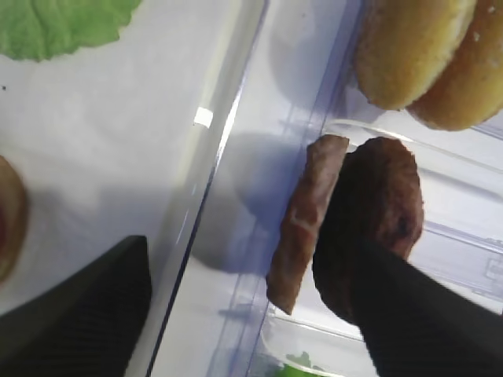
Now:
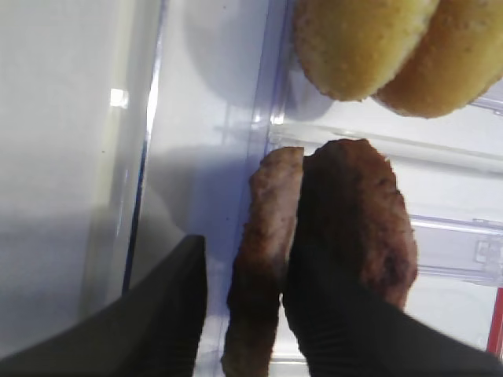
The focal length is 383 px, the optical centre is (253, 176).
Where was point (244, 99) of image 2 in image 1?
[305, 102]
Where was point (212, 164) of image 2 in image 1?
[272, 150]
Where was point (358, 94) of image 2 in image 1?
[398, 103]
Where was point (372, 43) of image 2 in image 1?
[411, 64]
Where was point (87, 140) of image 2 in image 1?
[184, 115]
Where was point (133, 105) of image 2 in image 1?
[221, 94]
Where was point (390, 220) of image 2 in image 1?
[406, 191]
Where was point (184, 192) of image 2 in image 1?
[247, 168]
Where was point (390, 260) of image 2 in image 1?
[402, 220]
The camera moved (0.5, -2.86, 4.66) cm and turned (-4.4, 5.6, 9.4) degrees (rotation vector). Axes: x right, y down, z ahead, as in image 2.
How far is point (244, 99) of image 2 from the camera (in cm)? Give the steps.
In image 1: (305, 102)
Lens distortion: small
Corrected for the turn = (305, 102) rotated by (4.4, -5.6, -9.4) degrees = (253, 67)
Parallax in y = 67 − 99 = -32 px
Pixels from centre = 67 − 176 = -109 px
Depth = (focal length × move down − pixels from centre × move ahead) ÷ parallax = (383 × (-2.86) − (-109) × 4.66) ÷ (-32) = (-1095.38 − (-507.94)) ÷ (-32) = -587.44 ÷ (-32) = 18.4 cm
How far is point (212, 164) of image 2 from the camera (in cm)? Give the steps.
In image 1: (272, 150)
Lens distortion: small
Corrected for the turn = (272, 150) rotated by (4.4, -5.6, -9.4) degrees = (228, 121)
Parallax in y = 121 − 164 = -43 px
Pixels from centre = 121 − 176 = -55 px
Depth = (focal length × move down − pixels from centre × move ahead) ÷ parallax = (383 × (-2.86) − (-55) × 4.66) ÷ (-43) = (-1095.38 − (-256.3)) ÷ (-43) = -839.08 ÷ (-43) = 19.5 cm
